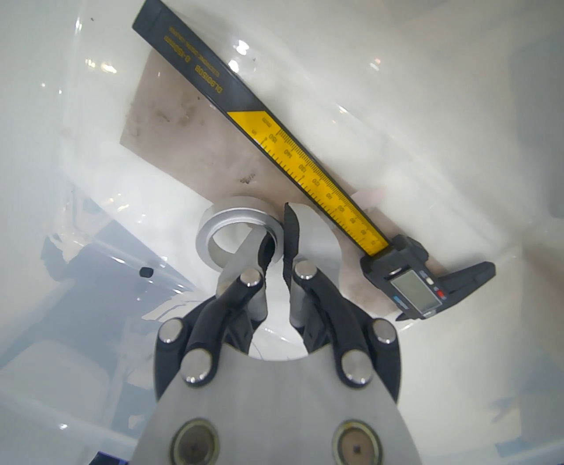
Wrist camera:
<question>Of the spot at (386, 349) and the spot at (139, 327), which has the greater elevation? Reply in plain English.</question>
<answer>It's the spot at (386, 349).</answer>
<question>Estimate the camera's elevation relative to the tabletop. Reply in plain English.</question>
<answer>The camera is at 10.8 cm.</answer>
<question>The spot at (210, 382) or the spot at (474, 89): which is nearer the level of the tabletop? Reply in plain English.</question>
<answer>It's the spot at (474, 89).</answer>
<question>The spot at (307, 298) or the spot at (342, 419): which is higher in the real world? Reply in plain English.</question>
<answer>The spot at (342, 419) is higher.</answer>
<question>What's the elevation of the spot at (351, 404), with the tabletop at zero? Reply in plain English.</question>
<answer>It's 8.7 cm up.</answer>
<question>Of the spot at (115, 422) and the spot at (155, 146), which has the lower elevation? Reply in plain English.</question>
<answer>It's the spot at (155, 146).</answer>
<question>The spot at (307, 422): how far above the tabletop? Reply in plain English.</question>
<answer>Its height is 9.1 cm.</answer>
